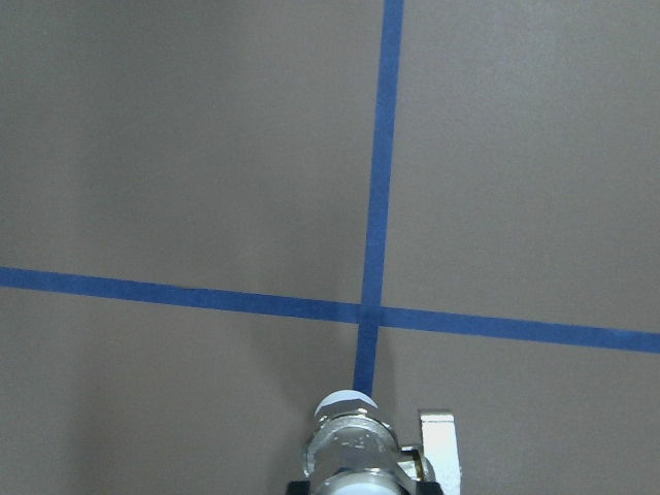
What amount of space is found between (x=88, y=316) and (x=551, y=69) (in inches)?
10.51

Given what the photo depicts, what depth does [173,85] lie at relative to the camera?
0.808ft

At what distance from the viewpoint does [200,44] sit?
246 millimetres

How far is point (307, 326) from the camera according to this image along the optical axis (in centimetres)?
24.3

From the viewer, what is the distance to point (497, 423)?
23.9 centimetres

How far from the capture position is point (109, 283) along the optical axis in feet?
0.806

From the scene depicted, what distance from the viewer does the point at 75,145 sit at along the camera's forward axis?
0.247 meters

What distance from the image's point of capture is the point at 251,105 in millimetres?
245

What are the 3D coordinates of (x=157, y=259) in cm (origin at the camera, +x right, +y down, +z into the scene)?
(-8.8, 0.5, 24.5)

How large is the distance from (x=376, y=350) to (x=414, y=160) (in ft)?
0.321

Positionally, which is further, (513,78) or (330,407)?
(513,78)

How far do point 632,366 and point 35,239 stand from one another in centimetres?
31.0

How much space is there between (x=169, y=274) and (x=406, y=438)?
0.146 metres

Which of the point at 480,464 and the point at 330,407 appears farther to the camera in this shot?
the point at 480,464

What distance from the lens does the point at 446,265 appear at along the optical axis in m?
0.241

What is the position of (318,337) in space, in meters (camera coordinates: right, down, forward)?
(-0.006, 0.045, 0.243)

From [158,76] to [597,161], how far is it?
22.7 centimetres

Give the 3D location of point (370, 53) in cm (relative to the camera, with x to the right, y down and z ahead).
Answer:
(2.1, -10.0, 24.3)

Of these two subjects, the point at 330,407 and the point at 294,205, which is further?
the point at 294,205

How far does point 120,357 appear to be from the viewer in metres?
0.245

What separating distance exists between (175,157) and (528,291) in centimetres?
19.1
